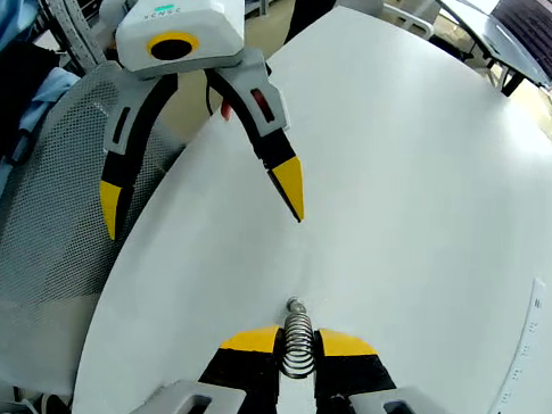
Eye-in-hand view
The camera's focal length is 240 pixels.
Operator: How far is the surface at <418, 50> from me, looking through this camera? In cm, please.
Robot: About 36.6 centimetres from the camera.
Operator: How far away does the surface at <452, 60> sit from the point where this was shot? In cm, please.
Robot: It's roughly 36.7 centimetres from the lens.
Operator: The surface at <488, 284> — depth? In cm, please.
Robot: About 21.7 centimetres.
Operator: The surface at <414, 350>: less than 9 centimetres from camera?
Robot: no
Operator: Give the depth of the surface at <418, 355> relative to the camera. In cm, please.
Robot: 19.8 centimetres from the camera.
Operator: Find the real distance, not the image one, between the surface at <418, 50> and the surface at <488, 284>. In cm, please.
Robot: That's roughly 46.6 centimetres.
Operator: How far does the camera sit from the surface at <151, 314>? In cm, please.
Robot: Depth: 22.0 centimetres.
